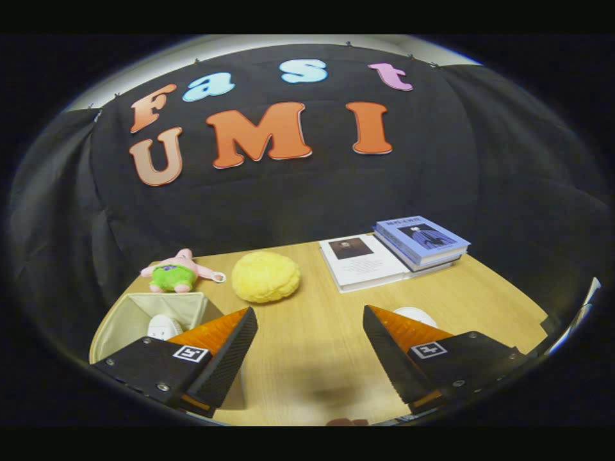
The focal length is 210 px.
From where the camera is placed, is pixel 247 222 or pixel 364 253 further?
pixel 247 222

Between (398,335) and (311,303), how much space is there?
0.373 meters

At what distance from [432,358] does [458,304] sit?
422 mm

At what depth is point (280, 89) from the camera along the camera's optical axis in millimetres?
585

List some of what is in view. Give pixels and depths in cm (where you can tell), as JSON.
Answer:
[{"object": "wooden table", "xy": [309, 358], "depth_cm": 29.1}, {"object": "open beige fabric storage box", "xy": [133, 314]}, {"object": "yellow fluffy ball", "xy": [265, 276], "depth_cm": 41.8}, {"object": "white shoe", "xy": [164, 328], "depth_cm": 25.6}]

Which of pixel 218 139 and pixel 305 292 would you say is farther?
pixel 218 139

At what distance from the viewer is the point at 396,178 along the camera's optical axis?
767 millimetres

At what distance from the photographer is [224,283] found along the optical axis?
0.550 metres

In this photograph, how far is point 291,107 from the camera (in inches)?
24.44

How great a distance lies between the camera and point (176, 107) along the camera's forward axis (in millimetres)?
550

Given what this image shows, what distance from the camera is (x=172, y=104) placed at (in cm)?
53.7

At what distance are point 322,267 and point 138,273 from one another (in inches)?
37.89

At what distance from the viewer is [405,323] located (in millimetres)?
108

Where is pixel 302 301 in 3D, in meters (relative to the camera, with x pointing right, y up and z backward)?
(-0.013, -0.186, -0.452)

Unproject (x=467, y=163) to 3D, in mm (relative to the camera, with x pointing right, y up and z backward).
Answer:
(748, 372, -724)

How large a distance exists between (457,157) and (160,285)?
1.240 meters

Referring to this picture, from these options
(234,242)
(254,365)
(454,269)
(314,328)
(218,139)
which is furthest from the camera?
(234,242)

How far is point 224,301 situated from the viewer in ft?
1.536
